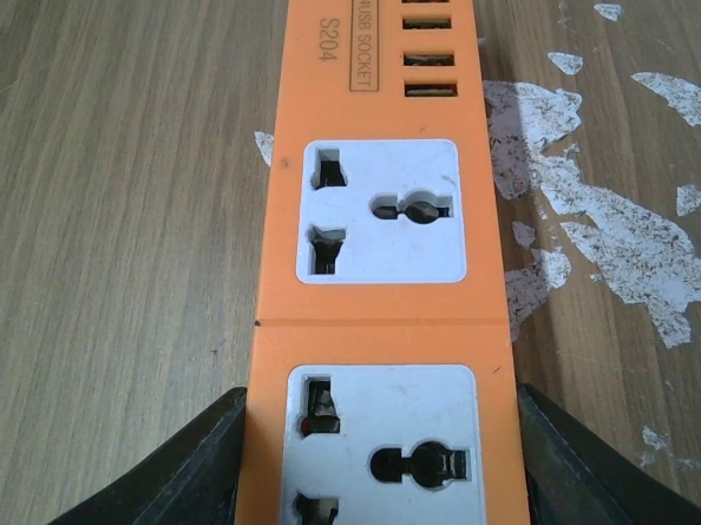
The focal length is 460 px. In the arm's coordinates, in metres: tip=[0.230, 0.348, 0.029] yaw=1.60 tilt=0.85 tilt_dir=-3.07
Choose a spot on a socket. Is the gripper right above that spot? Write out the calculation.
Socket: at (397, 470)
Spot straight below the gripper: (381, 412)
Offset right in the image ≈ 0.004 m
Offset up in the image ≈ -0.011 m
Image right, in the arm's axes = (cos(yaw), sin(yaw)) = (cos(1.60), sin(1.60)) = (-0.029, 1.000)
Image up, in the arm's axes = (-sin(yaw), cos(yaw)) = (-1.000, -0.029)
Move = offset right × image right + offset up × image up = 0.004 × (-0.029, 1.000) + (-0.011) × (-1.000, -0.029) = (0.011, 0.004) m
Goal = tip + move = (0.230, 0.348) + (0.011, 0.004) = (0.241, 0.352) m
Distance to move = √(0.011² + 0.004²) = 0.012 m
Lined up (within 0.02 m)? 0.012 < 0.02, so yes
